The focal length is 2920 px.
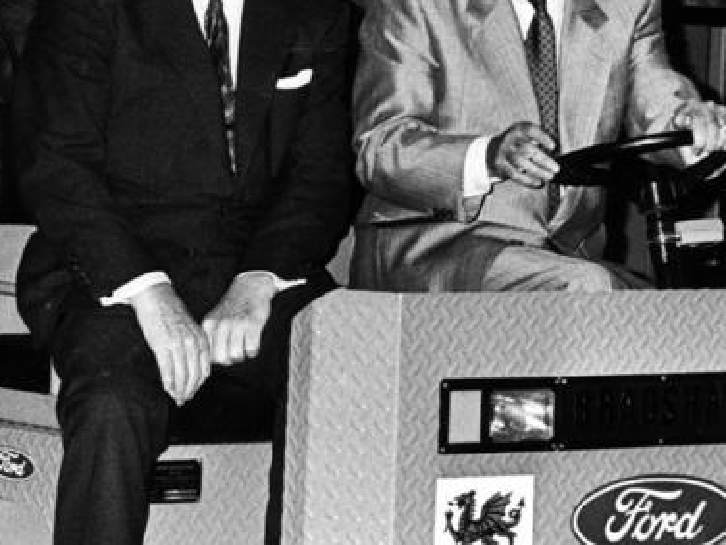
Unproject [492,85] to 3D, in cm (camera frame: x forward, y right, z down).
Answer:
(543, 24, -35)

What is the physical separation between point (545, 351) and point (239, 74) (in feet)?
3.04

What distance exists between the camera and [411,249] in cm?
544

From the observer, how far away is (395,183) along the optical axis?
17.6 ft

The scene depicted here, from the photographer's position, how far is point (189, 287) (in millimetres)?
5314

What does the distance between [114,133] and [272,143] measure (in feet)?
0.97

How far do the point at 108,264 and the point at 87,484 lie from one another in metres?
0.42

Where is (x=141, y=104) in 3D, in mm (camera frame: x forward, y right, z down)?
(5308, -404, -306)

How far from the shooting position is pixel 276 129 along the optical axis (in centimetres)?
539

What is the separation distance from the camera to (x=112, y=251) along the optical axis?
5145 millimetres

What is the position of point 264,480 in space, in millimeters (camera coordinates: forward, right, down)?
(5208, -175, 371)

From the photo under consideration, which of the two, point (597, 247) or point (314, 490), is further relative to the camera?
point (597, 247)

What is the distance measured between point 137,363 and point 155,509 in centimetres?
26

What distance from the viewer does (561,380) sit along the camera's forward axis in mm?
4790

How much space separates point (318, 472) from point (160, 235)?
84 cm

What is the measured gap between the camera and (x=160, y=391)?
5.06m

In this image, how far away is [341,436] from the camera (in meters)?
4.63

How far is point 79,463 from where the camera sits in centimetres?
496

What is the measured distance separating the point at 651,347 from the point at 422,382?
455 millimetres
